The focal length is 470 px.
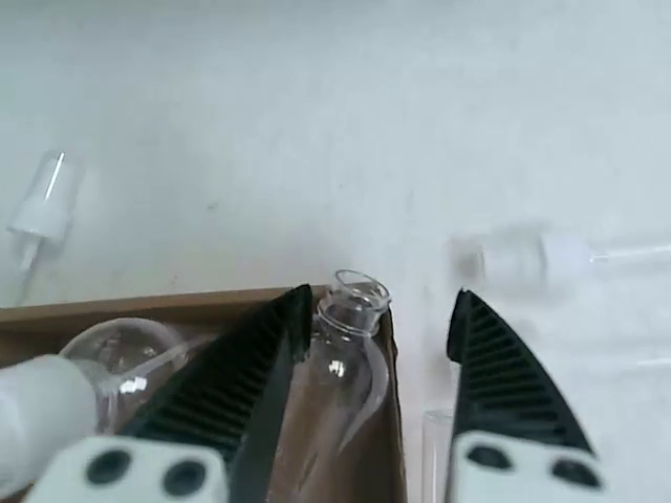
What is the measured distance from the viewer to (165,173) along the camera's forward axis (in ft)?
0.782

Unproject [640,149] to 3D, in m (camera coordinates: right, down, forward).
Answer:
(0.133, -0.046, 0.212)

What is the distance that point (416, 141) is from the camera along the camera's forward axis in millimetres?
226

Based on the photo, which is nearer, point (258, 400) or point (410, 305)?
point (258, 400)

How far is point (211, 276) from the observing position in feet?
0.725

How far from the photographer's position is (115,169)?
0.795 feet

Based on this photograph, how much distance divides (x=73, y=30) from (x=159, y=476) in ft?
0.930

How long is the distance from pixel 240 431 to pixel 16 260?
8.22 inches

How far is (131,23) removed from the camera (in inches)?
10.43

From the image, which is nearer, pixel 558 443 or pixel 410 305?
pixel 558 443

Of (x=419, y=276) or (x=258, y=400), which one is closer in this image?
(x=258, y=400)

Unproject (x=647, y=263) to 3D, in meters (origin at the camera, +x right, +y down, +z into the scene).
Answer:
(0.128, 0.005, 0.200)

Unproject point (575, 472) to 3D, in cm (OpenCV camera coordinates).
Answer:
(3.6, 3.5, 7.4)

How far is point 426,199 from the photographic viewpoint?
0.218m

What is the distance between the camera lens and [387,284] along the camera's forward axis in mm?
210

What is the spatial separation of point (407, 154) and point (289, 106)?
6.5cm

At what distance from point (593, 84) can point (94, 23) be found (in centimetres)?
26.7

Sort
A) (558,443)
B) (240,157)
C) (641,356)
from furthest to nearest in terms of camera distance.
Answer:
(240,157), (641,356), (558,443)

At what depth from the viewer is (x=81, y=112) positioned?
0.832ft

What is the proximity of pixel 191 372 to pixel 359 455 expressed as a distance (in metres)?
0.114

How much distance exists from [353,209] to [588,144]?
0.110 metres

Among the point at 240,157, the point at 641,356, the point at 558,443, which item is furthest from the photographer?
the point at 240,157

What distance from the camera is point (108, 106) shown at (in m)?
0.253
